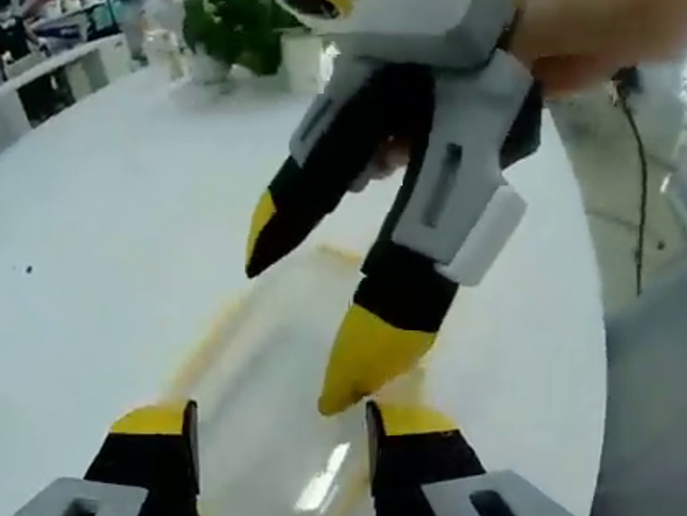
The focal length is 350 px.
* **farthest of the rectangular container at (296, 418) and the spot at pixel (22, 234):** The spot at pixel (22, 234)
* **camera-to-smooth white table at (25, 288) distance:** 26.2 centimetres
* **the spot at pixel (479, 454)/the spot at pixel (17, 290) farther from lens:** The spot at pixel (17, 290)
* **viewer distance to the spot at pixel (176, 380):** 22.5 centimetres
* **the spot at pixel (260, 447) z-depth:** 19.9 centimetres
* **camera-to-spot at pixel (248, 64) distance:** 55.1 centimetres
* **the spot at pixel (459, 299) distance from lens:** 28.8 centimetres
* **dist the spot at pixel (17, 290) to the rectangular container at (296, 418):** 33.7 centimetres
